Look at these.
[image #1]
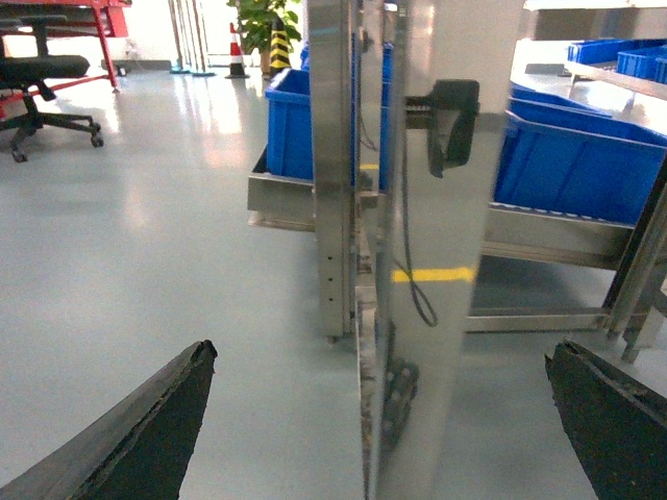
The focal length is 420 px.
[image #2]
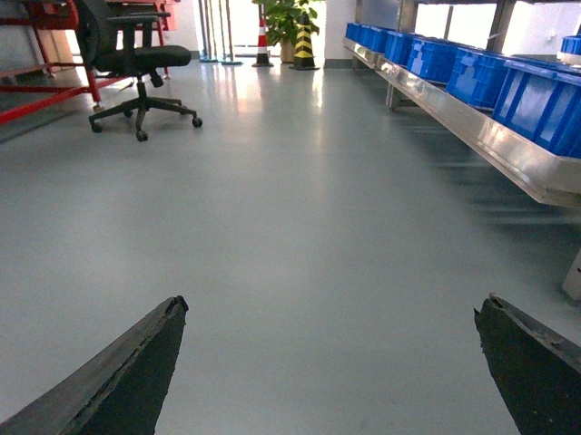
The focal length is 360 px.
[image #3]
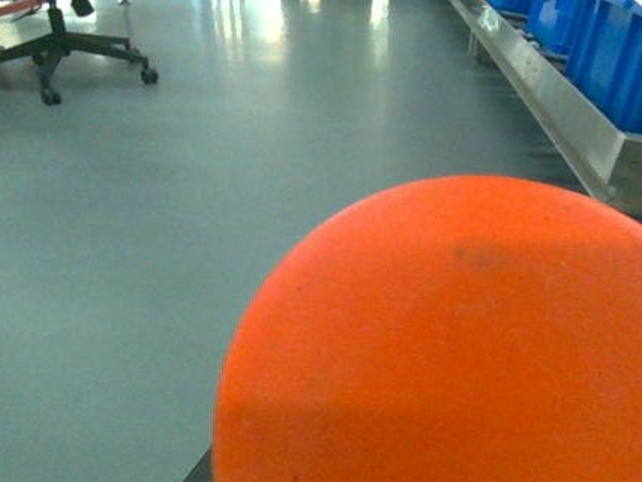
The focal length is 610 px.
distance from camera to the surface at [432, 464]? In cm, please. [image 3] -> 6.2 cm
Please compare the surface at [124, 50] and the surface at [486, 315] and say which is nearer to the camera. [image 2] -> The surface at [486, 315]
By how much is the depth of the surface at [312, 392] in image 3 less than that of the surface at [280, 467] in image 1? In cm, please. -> 61.0 cm
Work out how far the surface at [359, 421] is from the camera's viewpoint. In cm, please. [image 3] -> 6.6 cm
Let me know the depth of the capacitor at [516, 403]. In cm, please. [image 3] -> 6.4 cm
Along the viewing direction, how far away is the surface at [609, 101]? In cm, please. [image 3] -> 87.5 cm
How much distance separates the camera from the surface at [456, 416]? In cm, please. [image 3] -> 6.4 cm
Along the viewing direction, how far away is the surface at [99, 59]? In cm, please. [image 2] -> 190.6 cm
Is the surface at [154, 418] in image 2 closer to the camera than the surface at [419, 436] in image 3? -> No
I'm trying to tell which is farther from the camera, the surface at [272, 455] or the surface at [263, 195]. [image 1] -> The surface at [263, 195]
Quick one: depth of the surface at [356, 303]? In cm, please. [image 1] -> 77.2 cm
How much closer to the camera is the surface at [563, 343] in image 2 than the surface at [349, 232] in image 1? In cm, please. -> 71.5 cm
